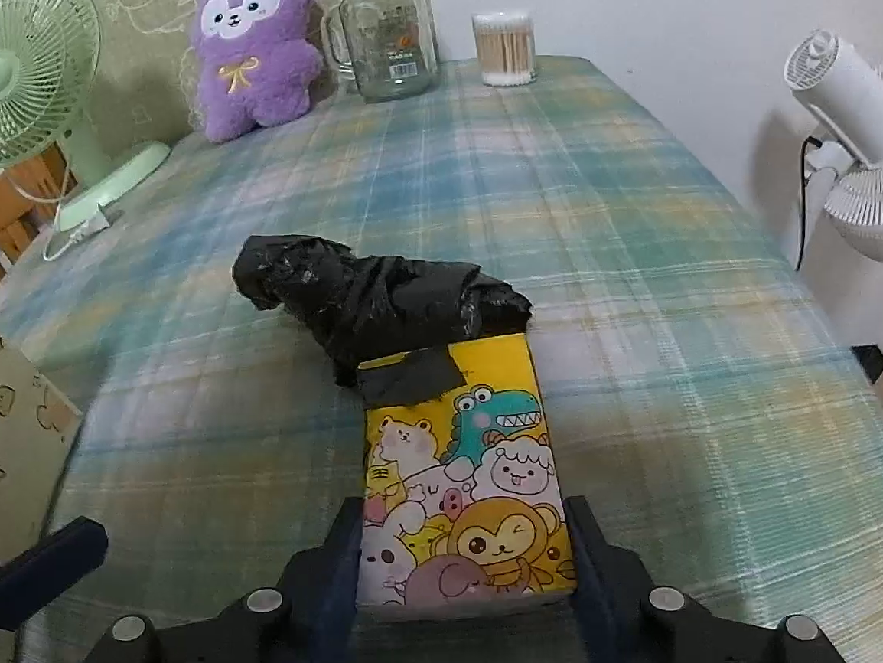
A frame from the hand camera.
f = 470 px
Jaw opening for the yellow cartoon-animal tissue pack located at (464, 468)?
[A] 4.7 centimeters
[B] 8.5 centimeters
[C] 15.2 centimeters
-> A
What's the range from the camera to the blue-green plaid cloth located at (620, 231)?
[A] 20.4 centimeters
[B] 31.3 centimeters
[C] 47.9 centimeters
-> A
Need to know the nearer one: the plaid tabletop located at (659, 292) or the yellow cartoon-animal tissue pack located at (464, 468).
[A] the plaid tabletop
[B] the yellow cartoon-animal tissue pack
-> B
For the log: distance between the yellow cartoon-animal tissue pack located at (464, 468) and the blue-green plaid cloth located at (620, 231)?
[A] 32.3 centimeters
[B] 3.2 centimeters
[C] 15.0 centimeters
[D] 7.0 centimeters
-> C
